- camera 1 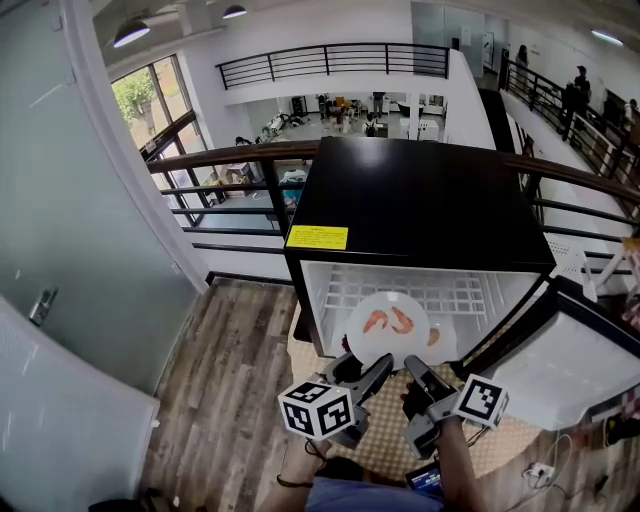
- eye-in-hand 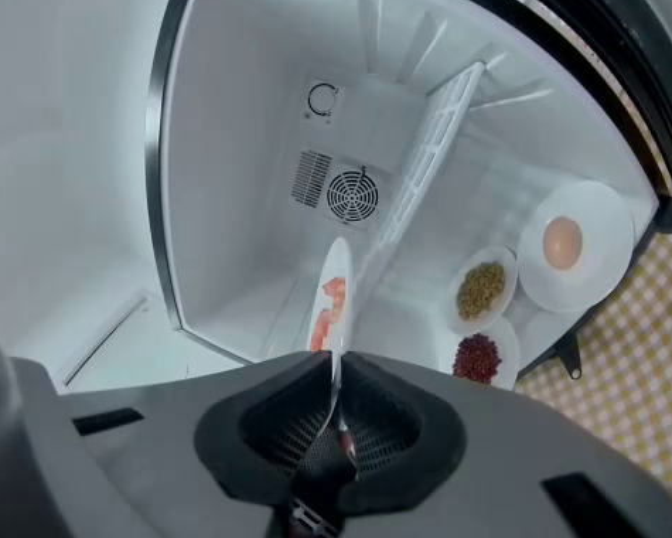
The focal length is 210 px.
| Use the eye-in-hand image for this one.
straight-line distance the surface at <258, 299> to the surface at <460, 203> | 36 cm |
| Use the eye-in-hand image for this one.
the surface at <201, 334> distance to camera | 26 cm |
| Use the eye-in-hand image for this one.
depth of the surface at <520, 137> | 18 cm |
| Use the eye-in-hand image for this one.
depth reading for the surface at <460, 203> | 30 cm |
